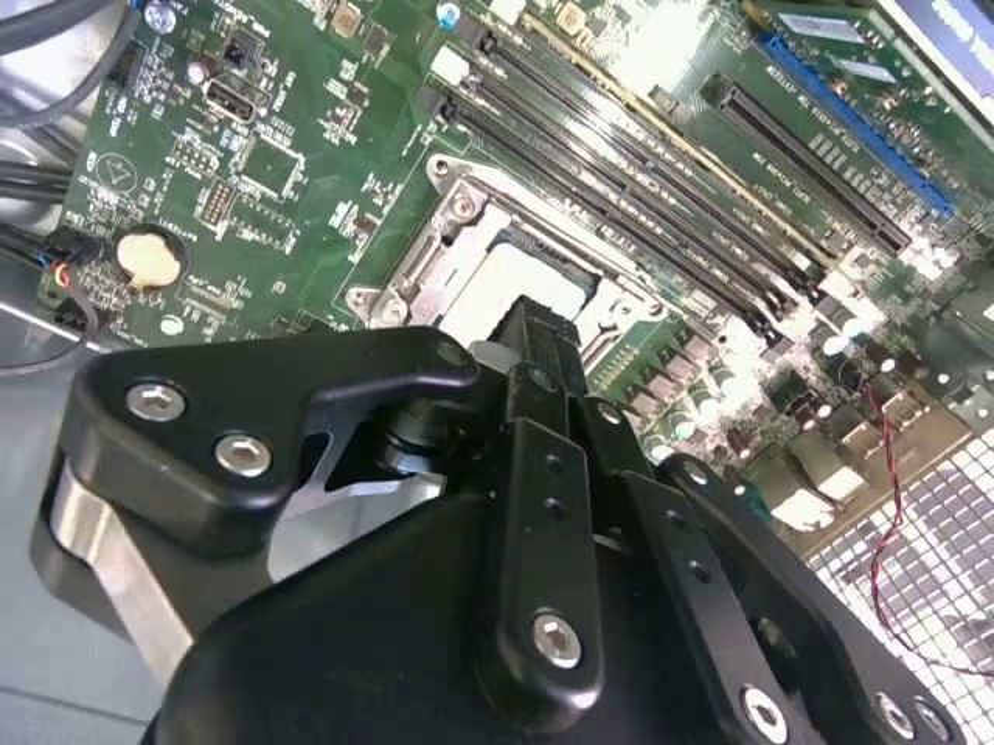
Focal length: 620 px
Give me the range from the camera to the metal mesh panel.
Depth: 30.7 cm.
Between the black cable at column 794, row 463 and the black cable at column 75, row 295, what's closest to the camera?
The black cable at column 75, row 295 is nearer.
